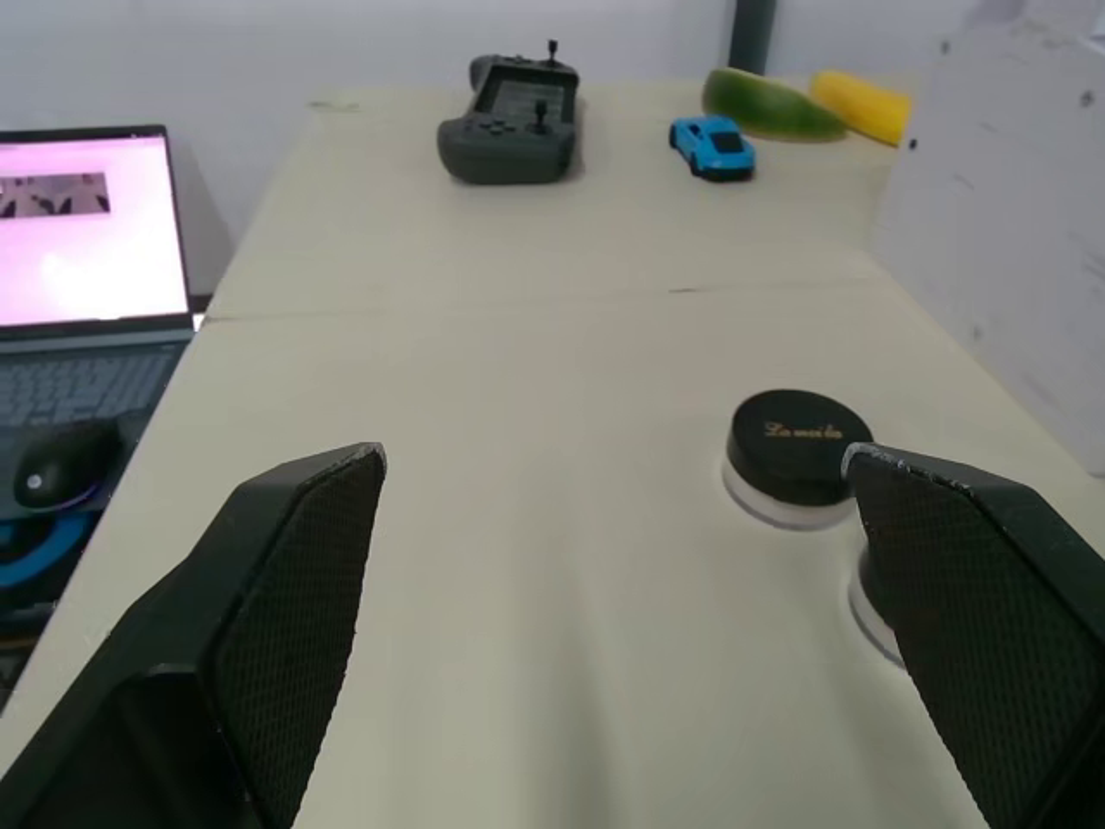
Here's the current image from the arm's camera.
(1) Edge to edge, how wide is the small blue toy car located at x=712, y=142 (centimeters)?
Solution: 5.6 cm
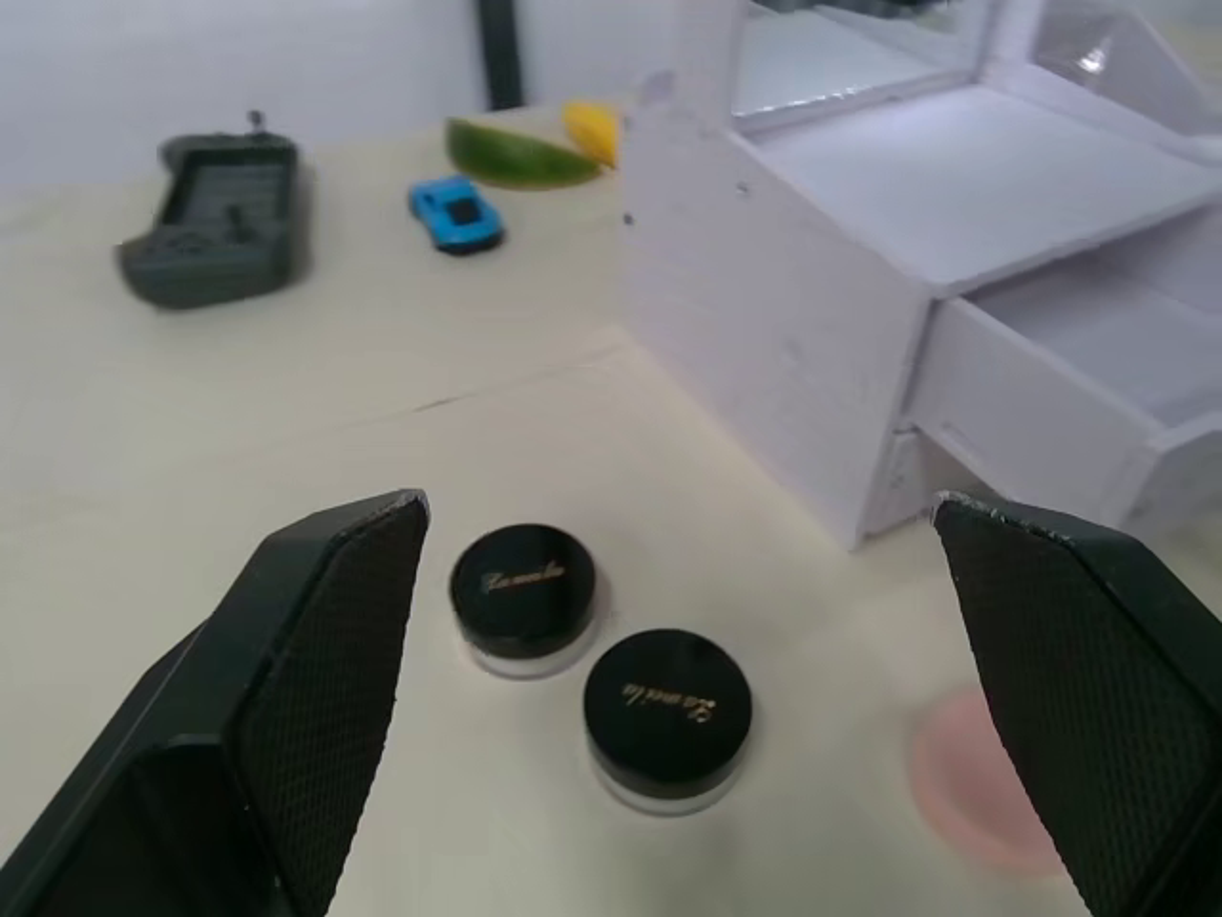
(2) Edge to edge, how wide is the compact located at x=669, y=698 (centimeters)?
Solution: 5.0 cm
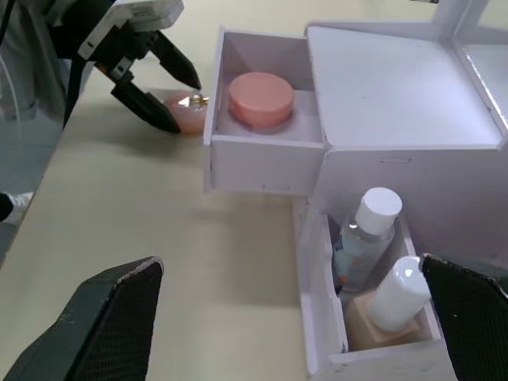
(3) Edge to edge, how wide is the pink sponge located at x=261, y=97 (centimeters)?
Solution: 5.6 cm
